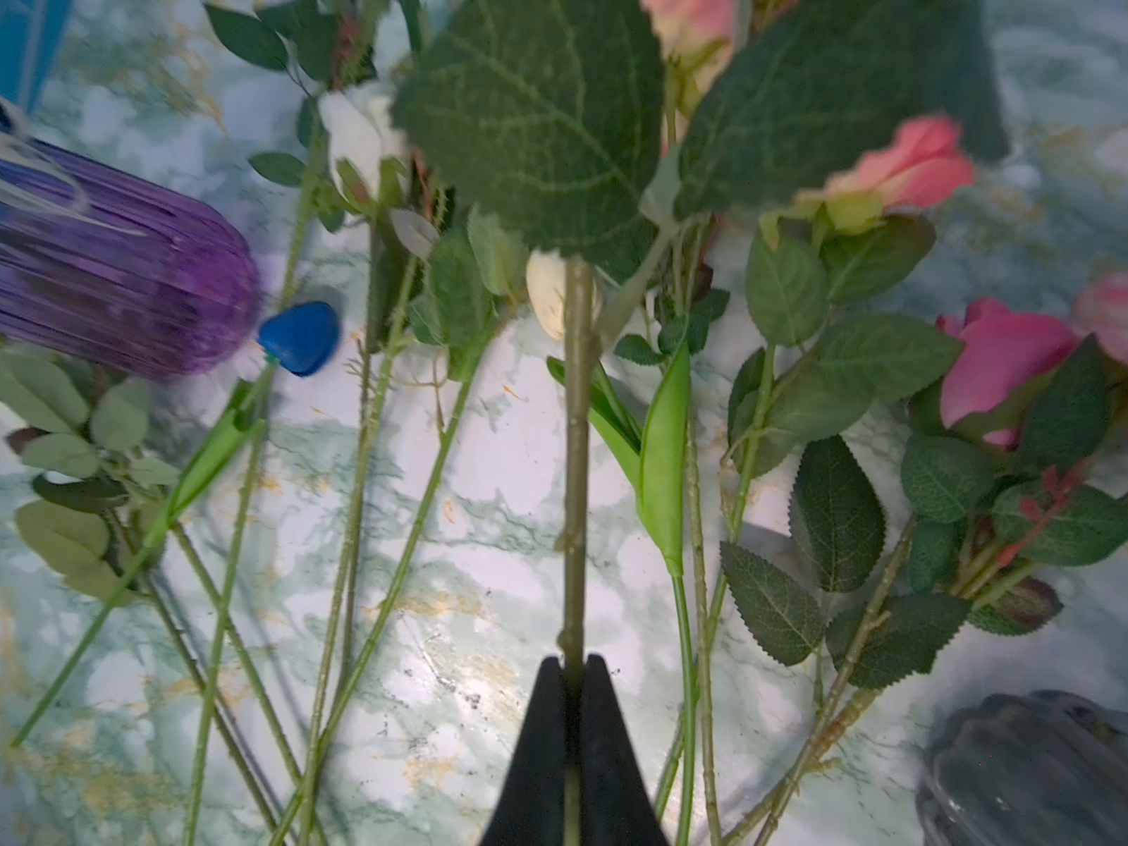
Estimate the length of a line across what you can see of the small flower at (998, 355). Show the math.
Real span ≈ 4.0 cm
Opposite edges: (975, 302), (1014, 389)
Span in the image = sqrt((1014 - 975)^2 + (389 - 302)^2) = 95 px
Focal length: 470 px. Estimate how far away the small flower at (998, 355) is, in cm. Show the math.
Depth = focal length * real span / span in the image = 470 * 4.0 / 95 = 19.8 cm
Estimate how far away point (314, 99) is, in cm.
30.3
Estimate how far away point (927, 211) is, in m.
0.230
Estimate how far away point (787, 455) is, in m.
0.230
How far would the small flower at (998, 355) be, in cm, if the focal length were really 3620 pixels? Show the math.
Depth = focal length * real span / span in the image = 3620 * 4.0 / 95 = 152.4 cm
